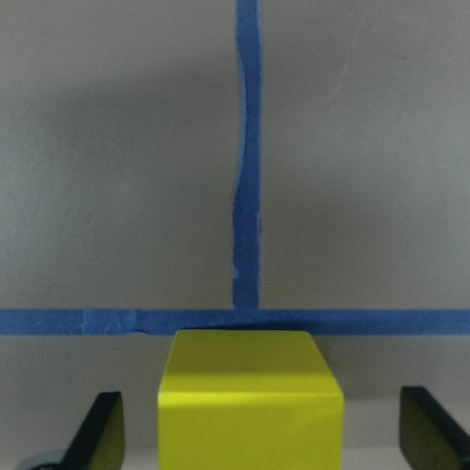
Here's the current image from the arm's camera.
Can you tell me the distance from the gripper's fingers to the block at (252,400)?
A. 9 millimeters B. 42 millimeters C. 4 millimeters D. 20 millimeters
B
